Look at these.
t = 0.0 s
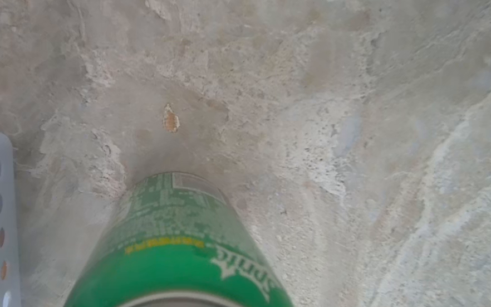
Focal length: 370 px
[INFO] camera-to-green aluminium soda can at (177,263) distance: 3.3 inches
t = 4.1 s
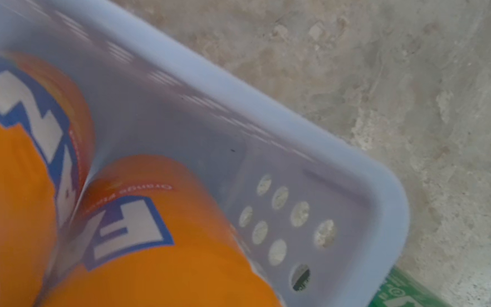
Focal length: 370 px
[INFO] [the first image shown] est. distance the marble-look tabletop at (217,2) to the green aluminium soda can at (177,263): 5.2 inches
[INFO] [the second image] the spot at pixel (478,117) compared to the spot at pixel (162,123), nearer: The spot at pixel (162,123)
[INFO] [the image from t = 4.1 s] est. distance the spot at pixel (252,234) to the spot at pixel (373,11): 4.3 inches
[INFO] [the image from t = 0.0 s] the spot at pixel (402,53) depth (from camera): 7.9 inches
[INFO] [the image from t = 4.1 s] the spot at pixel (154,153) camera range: 6.6 inches
